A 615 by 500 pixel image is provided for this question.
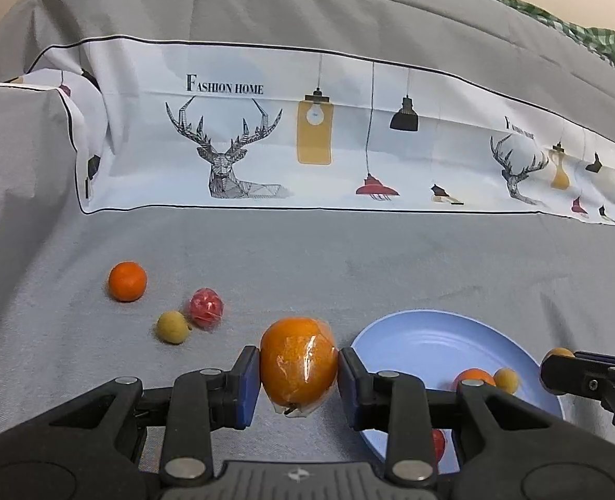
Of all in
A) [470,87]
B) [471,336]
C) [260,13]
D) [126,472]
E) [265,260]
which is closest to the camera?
[126,472]

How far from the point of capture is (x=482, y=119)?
27.25 inches

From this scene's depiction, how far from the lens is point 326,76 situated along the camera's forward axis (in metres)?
0.612

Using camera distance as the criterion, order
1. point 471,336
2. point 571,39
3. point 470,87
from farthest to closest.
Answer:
point 571,39
point 470,87
point 471,336

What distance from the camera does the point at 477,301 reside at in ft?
1.396

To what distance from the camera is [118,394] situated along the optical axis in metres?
0.084

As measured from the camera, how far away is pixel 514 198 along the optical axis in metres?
0.759

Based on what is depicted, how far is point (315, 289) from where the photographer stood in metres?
0.401

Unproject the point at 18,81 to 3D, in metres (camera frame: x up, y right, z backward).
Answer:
(0.263, -0.438, -0.425)

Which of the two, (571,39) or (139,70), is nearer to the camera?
(139,70)

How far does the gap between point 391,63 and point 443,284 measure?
1.362 ft

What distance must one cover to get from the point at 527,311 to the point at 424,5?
575 mm

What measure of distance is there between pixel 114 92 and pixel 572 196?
1.033 meters

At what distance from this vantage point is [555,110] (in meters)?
0.741

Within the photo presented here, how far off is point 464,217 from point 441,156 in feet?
0.501

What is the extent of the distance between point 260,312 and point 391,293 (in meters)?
0.149

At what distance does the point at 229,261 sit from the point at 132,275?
0.118 m

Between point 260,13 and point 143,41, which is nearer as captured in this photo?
point 143,41

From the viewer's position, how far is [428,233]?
1.815 ft

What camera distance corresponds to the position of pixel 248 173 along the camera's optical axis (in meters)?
0.608

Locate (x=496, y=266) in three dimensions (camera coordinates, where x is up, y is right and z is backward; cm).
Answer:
(-2.2, 26.9, -50.4)

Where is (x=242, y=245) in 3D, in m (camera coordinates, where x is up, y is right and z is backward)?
(0.006, -0.076, -0.450)

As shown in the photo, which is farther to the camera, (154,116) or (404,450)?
(154,116)
